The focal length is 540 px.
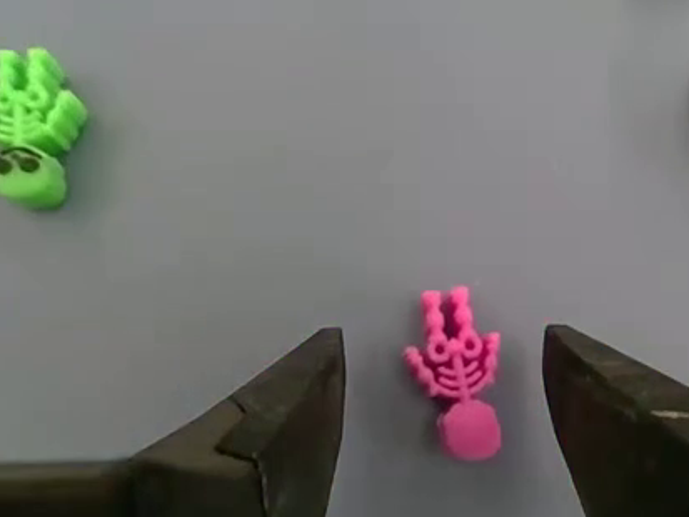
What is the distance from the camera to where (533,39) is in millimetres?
139

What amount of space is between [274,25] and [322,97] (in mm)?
23

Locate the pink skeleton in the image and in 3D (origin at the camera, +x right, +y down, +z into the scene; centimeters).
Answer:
(454,379), at (2.2, 2.4, 10.6)

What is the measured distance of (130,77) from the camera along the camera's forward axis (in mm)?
135

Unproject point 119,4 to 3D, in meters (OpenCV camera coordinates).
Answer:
(-0.055, -0.063, 0.141)

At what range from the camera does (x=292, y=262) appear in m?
0.12

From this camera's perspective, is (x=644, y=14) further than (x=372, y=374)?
Yes

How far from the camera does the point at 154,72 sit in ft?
0.44

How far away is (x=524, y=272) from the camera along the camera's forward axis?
12.2cm

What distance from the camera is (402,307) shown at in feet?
0.39

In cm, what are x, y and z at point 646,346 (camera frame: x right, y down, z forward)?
(6.8, 2.0, 11.7)

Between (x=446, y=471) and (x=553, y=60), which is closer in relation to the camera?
(x=446, y=471)

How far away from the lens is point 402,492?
110 millimetres

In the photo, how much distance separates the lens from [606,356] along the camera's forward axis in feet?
0.28

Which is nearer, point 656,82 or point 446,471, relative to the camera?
point 446,471

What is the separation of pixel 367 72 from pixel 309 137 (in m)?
0.02

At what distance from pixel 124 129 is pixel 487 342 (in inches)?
3.75
